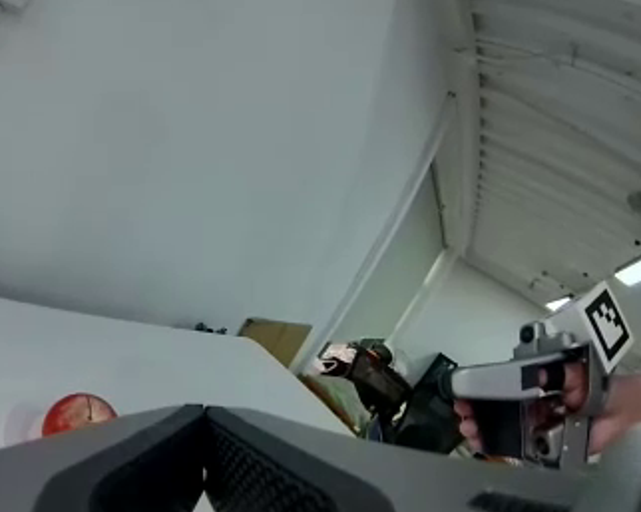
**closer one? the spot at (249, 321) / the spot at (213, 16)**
The spot at (213, 16).

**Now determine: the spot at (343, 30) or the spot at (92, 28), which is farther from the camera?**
The spot at (343, 30).

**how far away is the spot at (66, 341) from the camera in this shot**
Roughly 33.5 cm.

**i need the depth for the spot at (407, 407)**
Roughly 196.7 cm.

